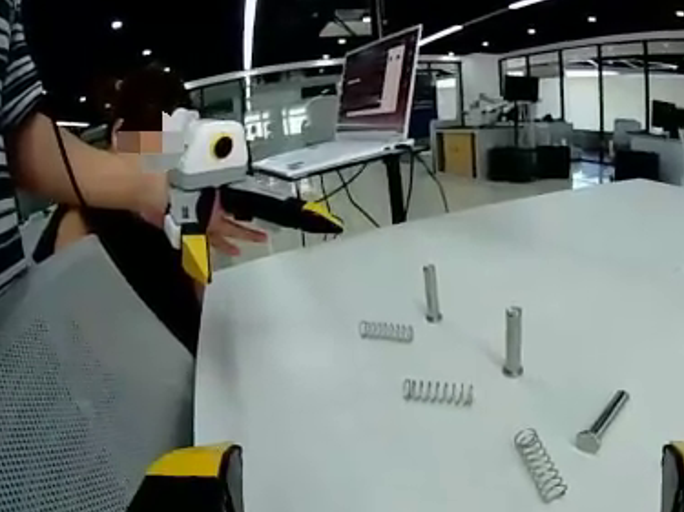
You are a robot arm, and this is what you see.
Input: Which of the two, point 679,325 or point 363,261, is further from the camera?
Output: Point 363,261.
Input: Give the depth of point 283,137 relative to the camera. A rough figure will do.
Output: 5.23 metres.
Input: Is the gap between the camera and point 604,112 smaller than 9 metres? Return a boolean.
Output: True
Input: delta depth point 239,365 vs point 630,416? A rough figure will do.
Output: 0.18 metres.
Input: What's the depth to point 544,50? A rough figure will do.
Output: 4.56 metres.
